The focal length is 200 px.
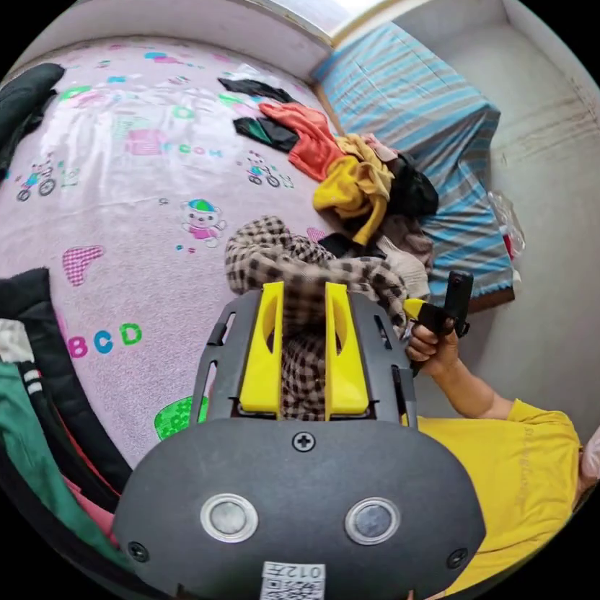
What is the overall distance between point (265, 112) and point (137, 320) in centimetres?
99.2

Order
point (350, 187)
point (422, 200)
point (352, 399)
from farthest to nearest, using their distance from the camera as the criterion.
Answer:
point (422, 200), point (350, 187), point (352, 399)

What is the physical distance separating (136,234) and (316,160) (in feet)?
2.50

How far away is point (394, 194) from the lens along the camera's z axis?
2.778 ft

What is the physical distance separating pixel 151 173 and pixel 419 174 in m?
1.27

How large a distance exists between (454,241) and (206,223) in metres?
1.28

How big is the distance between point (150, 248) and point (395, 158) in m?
1.04

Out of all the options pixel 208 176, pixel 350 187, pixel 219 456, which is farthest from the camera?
pixel 350 187

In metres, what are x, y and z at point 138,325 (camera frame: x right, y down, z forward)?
(-0.298, 0.051, 0.301)

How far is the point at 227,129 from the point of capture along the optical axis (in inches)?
21.42

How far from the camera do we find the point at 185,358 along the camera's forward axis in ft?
1.14

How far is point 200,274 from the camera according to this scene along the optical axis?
40.5 cm

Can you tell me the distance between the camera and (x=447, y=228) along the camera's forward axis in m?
0.97

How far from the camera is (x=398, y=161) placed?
734 millimetres

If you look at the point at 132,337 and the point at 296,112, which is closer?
the point at 132,337

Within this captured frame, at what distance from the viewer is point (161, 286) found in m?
0.35

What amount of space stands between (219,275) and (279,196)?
361 millimetres

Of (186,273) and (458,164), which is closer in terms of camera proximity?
(186,273)

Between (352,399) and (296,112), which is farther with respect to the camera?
(296,112)

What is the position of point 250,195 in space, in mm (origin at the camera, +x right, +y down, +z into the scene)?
(-148, -311, 543)

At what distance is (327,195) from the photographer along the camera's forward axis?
27.49 inches

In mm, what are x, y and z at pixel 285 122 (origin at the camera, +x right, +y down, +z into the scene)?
(-61, -798, 695)

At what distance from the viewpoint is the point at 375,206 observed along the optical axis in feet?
2.17
